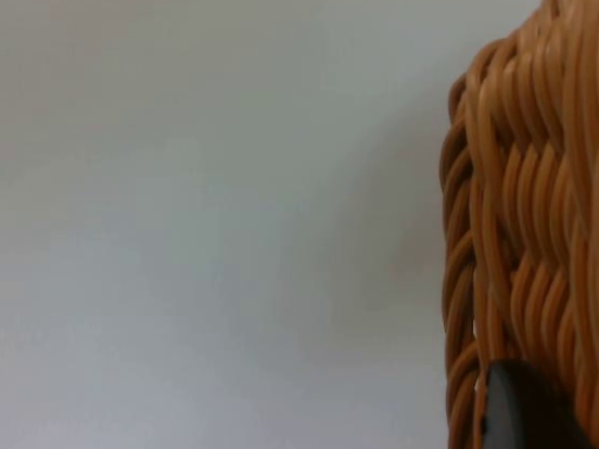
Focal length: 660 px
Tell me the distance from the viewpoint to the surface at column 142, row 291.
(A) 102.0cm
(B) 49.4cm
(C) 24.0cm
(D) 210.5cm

C

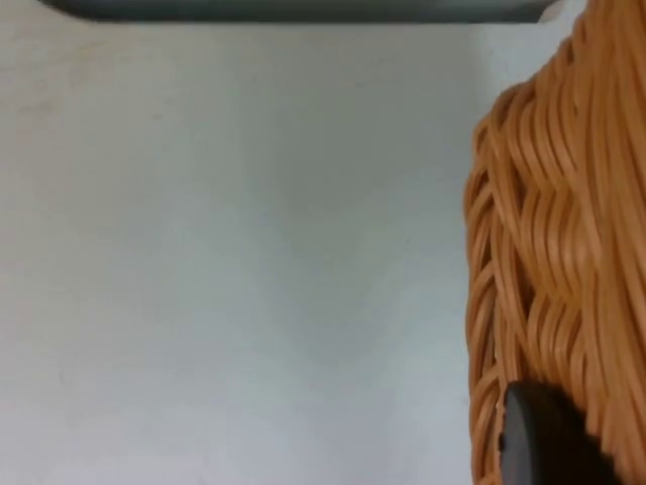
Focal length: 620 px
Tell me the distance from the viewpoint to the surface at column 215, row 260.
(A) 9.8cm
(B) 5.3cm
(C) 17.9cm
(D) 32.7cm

D

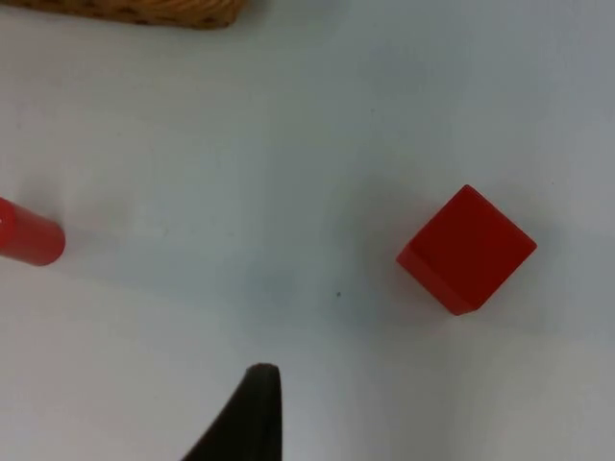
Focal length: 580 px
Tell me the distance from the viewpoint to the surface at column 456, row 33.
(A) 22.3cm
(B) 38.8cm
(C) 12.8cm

B

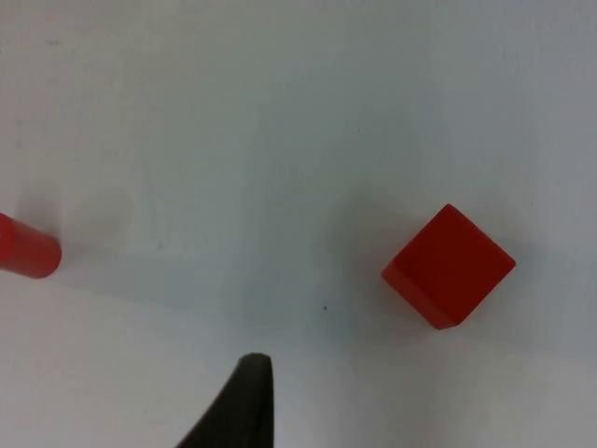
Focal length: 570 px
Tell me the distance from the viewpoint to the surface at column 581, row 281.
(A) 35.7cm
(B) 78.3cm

A

